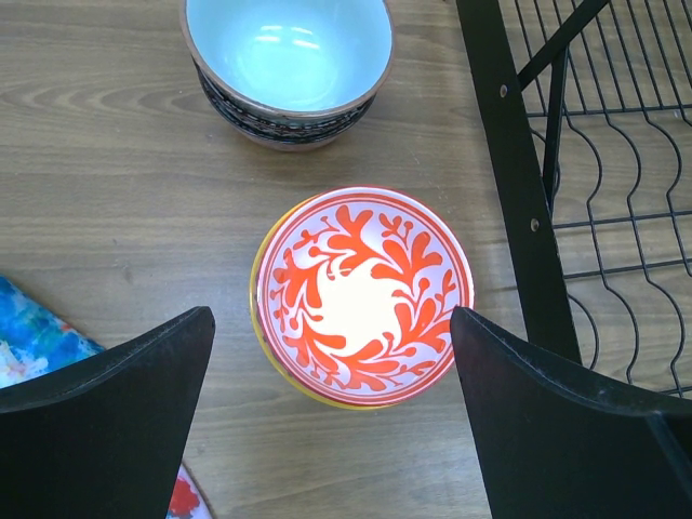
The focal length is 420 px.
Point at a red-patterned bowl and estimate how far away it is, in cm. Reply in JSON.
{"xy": [362, 297], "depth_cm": 26.4}
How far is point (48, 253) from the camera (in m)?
0.279
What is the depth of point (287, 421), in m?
0.278
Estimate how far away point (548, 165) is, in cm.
25.0
